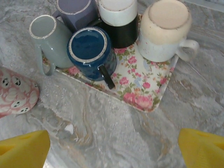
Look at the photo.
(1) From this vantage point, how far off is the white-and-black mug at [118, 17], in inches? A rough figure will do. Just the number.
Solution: 10
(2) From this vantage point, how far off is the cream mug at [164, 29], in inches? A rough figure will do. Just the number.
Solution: 9
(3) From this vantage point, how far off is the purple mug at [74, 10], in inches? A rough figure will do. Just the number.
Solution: 10
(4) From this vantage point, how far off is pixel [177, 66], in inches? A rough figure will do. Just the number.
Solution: 12
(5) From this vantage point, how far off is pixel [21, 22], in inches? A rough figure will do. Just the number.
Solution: 15
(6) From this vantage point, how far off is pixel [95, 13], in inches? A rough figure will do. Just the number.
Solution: 11
